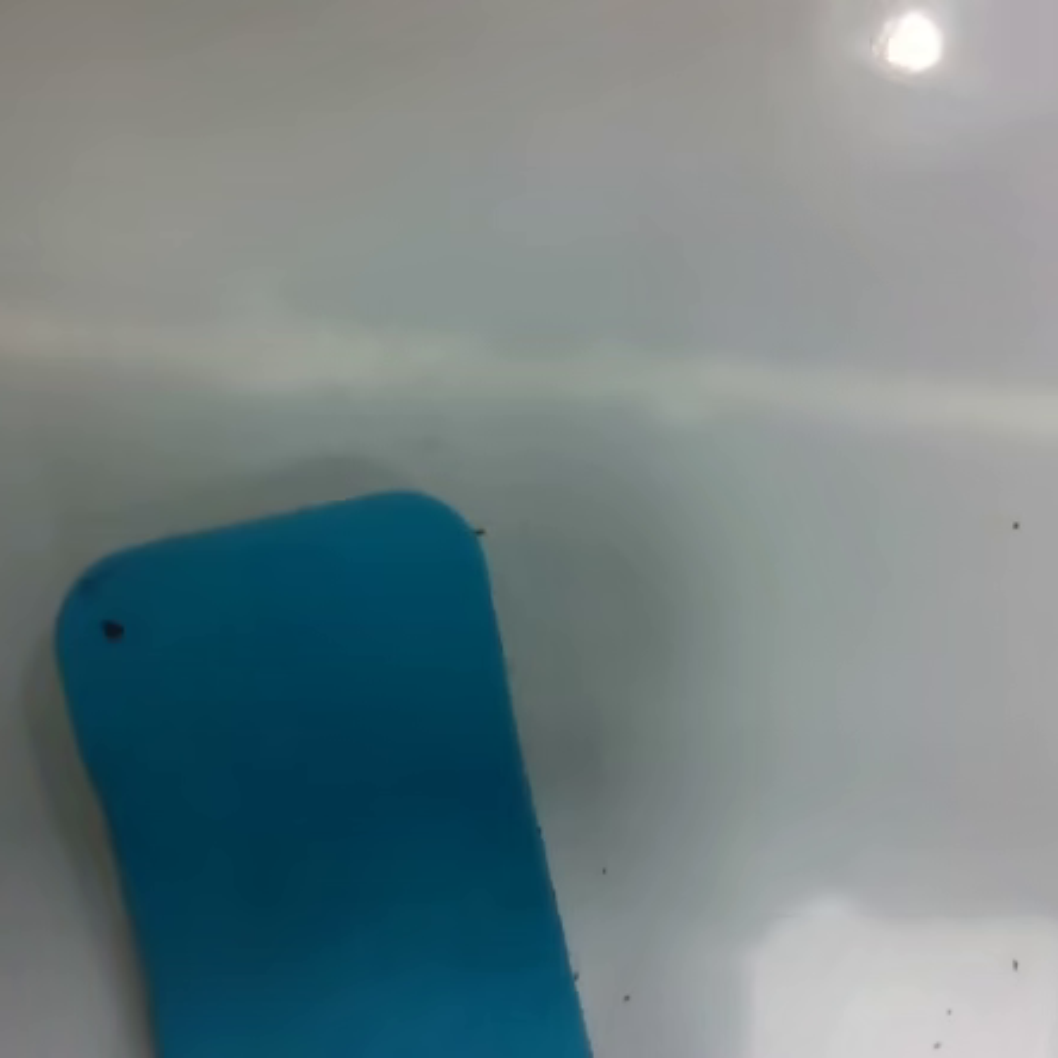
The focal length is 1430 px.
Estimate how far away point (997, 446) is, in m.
0.184
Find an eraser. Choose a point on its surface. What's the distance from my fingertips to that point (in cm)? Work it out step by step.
Where the fingertips would meet: at (500, 949), depth ≈ 12.0 cm
Eraser: at (330, 832), depth ≈ 17.3 cm
Forward = object depth − fingertip depth = 17.3 − 12.0 = 5.3 cm
Right of the fingertips ≈ -1.8 cm
Down from the fingertips ≈ 0.0 cm
Straight-line distance = √(forward² + right² + down²) = √(5.3² + (-1.8)² + 0.0²) = 5.6 cm
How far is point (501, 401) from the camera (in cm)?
17.8
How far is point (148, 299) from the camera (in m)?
0.174
